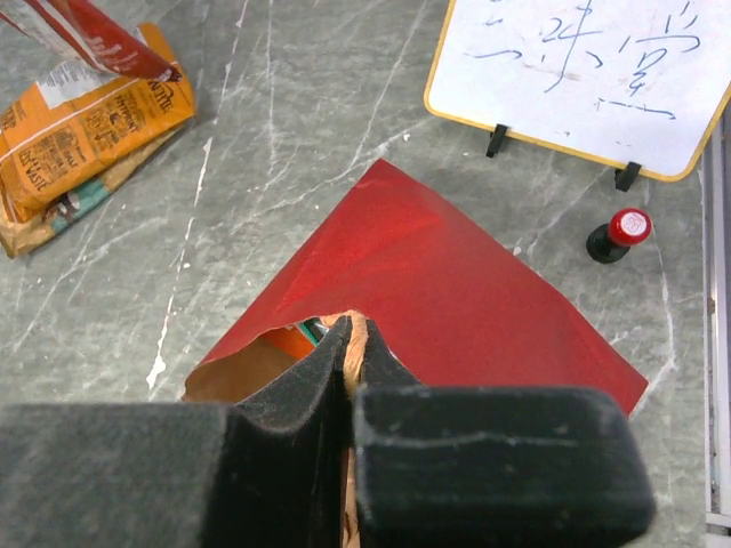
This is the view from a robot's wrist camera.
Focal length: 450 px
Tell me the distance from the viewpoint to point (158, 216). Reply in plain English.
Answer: The range from the camera to point (158, 216) is 0.577 m.
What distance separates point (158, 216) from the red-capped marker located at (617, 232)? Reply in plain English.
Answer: Between point (158, 216) and the red-capped marker located at (617, 232), the distance is 0.535 m.
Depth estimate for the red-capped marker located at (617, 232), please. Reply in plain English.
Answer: The camera is separated from the red-capped marker located at (617, 232) by 0.431 m.
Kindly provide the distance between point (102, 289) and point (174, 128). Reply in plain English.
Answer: Point (102, 289) and point (174, 128) are 0.224 m apart.
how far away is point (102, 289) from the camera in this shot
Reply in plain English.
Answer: The distance from the camera to point (102, 289) is 0.564 m.
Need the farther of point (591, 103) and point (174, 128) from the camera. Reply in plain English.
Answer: Out of point (591, 103) and point (174, 128), the one further from the camera is point (174, 128).
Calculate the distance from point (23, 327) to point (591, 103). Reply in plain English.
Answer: The 3D distance between point (23, 327) and point (591, 103) comes to 0.730 m.
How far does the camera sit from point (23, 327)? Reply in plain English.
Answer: Along the camera's viewing axis, point (23, 327) is 0.566 m out.
